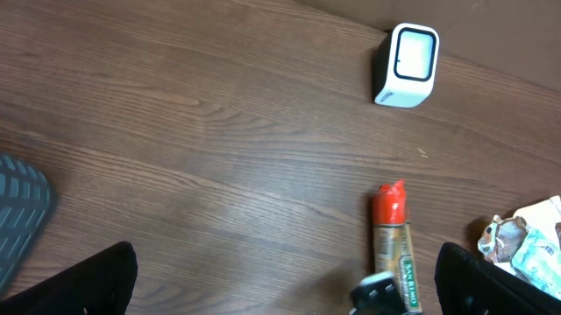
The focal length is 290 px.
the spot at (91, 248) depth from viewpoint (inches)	15.4
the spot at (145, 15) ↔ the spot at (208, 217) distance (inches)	14.2
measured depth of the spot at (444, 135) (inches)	21.5
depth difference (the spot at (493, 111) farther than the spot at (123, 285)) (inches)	19.5
